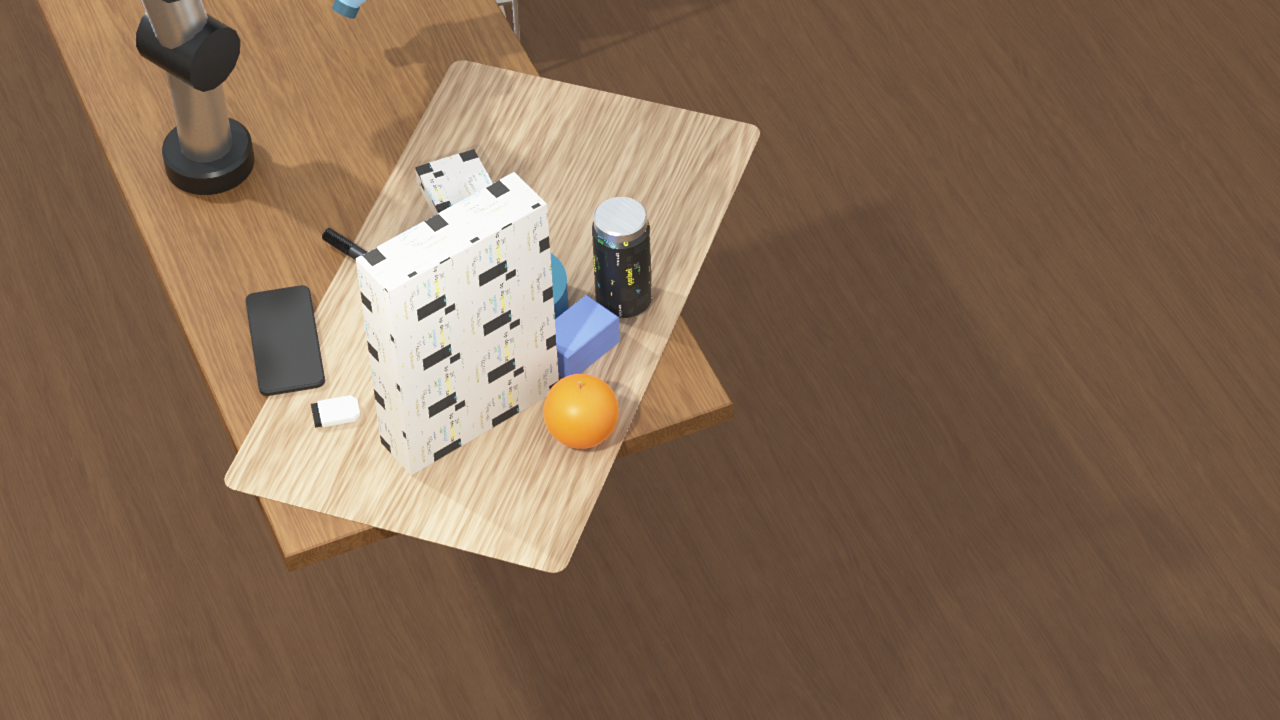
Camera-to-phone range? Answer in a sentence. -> The scene depth at the phone is 3.40 m.
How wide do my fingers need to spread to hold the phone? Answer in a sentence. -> The phone measures 0.07 m across.
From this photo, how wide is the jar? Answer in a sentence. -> The real-world width of the jar is close to 0.06 m.
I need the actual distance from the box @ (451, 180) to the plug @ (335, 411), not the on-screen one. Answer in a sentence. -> The distance separating the box @ (451, 180) and the plug @ (335, 411) is roughly 0.34 m.
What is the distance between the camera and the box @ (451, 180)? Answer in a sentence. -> The camera sees the box @ (451, 180) at a depth of 3.53 m.
